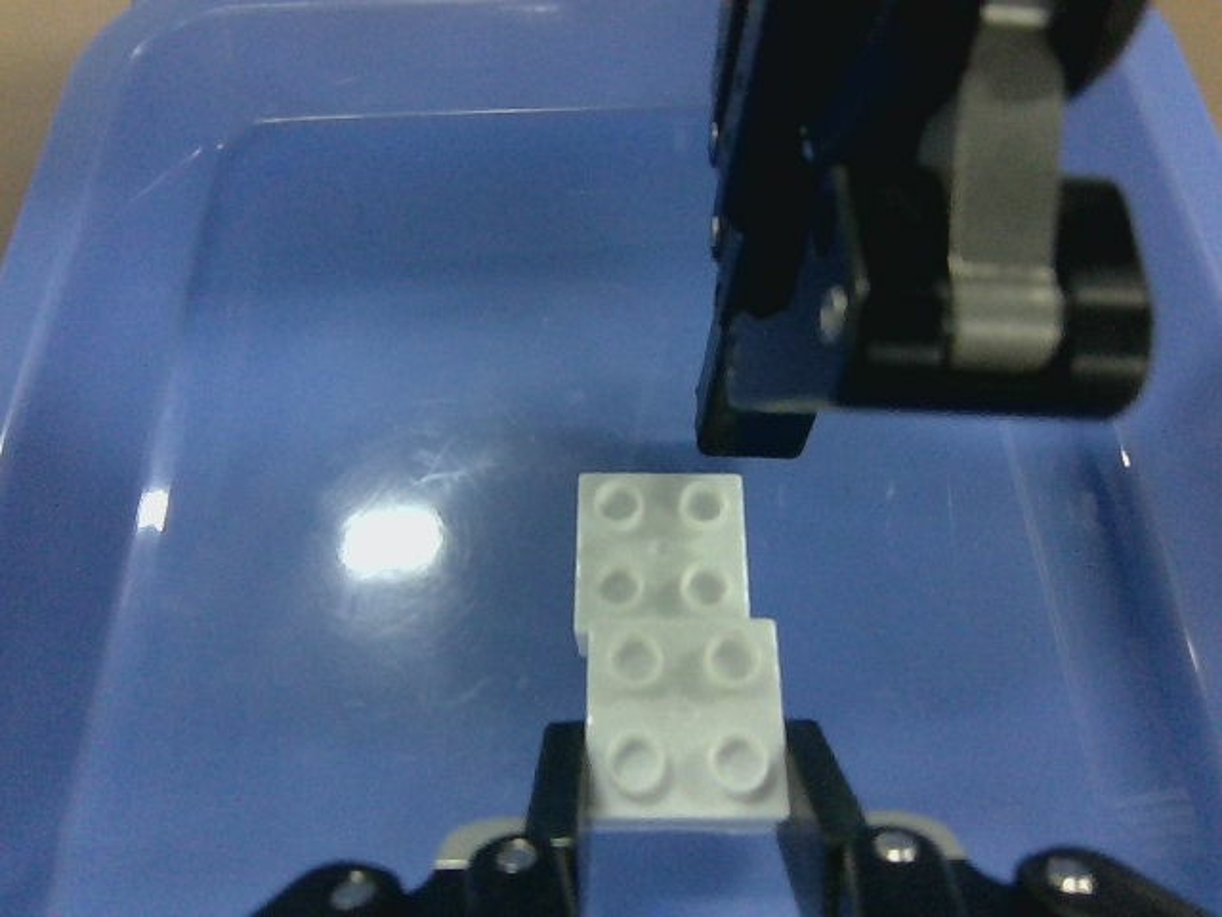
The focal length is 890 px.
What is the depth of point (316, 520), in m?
0.193
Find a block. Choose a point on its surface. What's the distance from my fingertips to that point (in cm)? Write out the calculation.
Where the fingertips would meet: at (680, 778), depth ≈ 16.0 cm
Block: at (659, 535), depth ≈ 16.6 cm
Forward = object depth − fingertip depth = 16.6 − 16.0 = 0.6 cm
Right of the fingertips ≈ -0.3 cm
Down from the fingertips ≈ -4.3 cm
Distance = √(forward² + right² + down²) = √(0.6² + (-0.3)² + (-4.3)²) = 4.4 cm
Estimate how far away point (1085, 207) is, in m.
0.078
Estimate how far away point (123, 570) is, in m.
0.189
